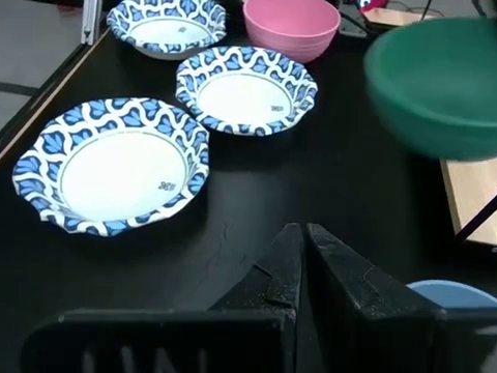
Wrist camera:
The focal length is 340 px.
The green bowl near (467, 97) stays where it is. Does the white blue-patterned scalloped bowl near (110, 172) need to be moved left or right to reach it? right
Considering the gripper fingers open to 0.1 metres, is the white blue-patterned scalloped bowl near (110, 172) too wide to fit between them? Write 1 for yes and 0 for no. 1
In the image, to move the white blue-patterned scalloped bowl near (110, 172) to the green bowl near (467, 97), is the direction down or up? up
